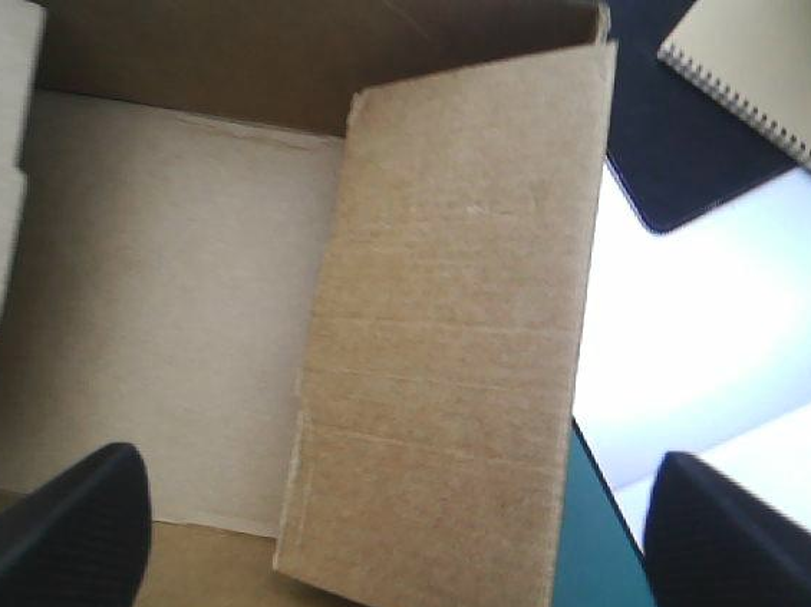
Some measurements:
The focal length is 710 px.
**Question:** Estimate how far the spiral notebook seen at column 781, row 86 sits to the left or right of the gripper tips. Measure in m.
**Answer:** 0.234 right

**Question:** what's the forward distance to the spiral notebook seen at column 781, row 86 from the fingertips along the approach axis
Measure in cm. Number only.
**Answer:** 35.2

